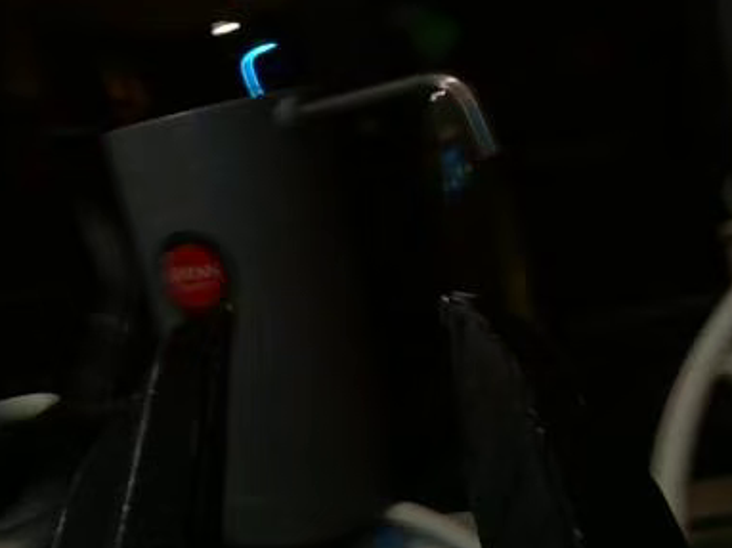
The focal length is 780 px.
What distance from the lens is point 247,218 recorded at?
15.44 inches

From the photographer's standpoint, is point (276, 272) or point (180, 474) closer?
point (180, 474)

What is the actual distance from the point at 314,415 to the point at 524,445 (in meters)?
0.34

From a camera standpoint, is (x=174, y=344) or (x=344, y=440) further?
(x=344, y=440)

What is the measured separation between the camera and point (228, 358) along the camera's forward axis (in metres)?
0.10

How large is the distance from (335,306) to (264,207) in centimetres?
6.8

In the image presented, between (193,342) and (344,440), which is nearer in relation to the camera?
(193,342)

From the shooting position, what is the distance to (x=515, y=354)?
0.09 m

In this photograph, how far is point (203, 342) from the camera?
89mm

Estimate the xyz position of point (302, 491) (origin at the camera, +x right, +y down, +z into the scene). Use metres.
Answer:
(-0.034, 0.111, 0.411)

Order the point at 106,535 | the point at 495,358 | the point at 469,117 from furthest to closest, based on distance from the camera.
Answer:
the point at 469,117 → the point at 495,358 → the point at 106,535

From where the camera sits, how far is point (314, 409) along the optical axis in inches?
16.27

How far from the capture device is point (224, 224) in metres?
0.39

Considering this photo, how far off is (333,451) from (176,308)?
11.2 centimetres

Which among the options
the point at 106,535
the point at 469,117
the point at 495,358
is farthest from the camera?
the point at 469,117

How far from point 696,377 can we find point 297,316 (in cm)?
18.4

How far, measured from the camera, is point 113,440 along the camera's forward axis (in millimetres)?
75

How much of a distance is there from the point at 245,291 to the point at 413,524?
16.8cm

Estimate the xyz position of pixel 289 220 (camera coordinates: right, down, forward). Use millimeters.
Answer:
(-41, -28, 404)

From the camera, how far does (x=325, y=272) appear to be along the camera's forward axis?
1.375 feet

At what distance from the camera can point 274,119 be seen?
0.39 meters

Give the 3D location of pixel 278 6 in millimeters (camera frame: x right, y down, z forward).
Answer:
(-58, -176, 498)

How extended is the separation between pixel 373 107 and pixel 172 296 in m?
0.14
